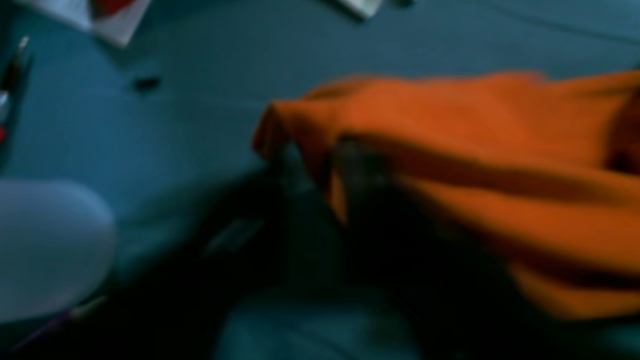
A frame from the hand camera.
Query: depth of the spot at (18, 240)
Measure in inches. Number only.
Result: 7
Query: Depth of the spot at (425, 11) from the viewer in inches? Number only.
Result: 10
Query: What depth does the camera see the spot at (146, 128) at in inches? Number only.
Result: 9
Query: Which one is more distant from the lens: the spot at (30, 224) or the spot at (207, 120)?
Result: spot at (207, 120)
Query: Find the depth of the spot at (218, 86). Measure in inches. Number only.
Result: 10
